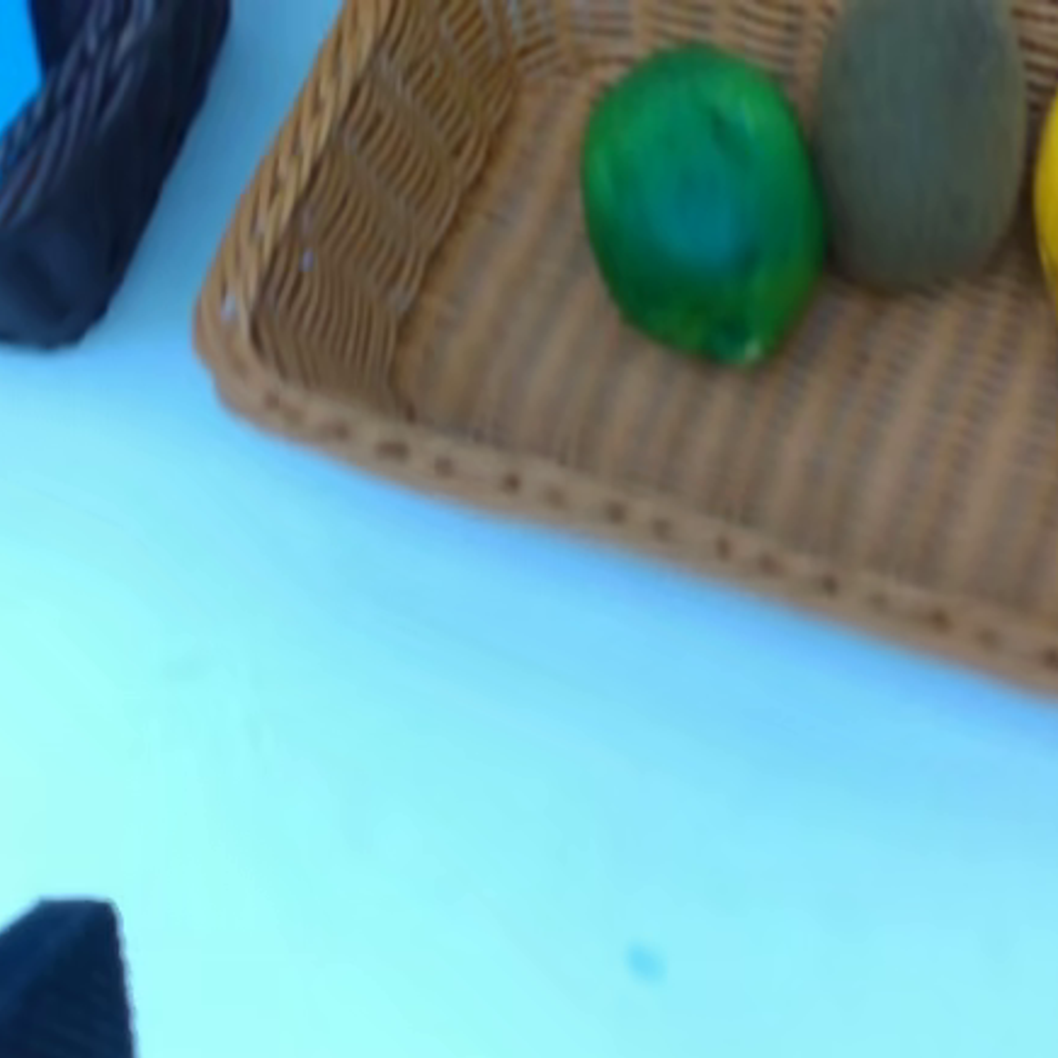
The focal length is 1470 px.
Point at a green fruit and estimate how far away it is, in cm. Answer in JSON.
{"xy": [704, 224], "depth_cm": 38.8}
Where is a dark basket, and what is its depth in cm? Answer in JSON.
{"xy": [10, 253], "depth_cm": 37.8}
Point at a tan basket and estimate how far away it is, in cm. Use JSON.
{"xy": [911, 479], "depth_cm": 42.4}
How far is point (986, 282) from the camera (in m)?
0.447
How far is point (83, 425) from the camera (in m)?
0.432
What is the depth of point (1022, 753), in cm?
40.1
